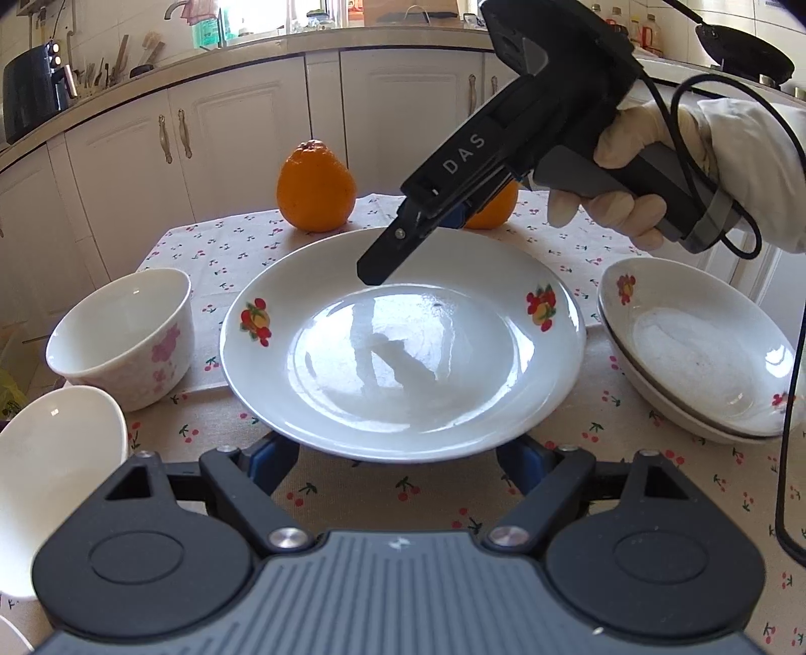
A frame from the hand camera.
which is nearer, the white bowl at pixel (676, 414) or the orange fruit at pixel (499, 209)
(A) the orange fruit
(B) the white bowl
(B)
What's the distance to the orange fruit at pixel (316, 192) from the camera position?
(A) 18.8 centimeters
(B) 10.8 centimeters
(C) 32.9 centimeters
(C)
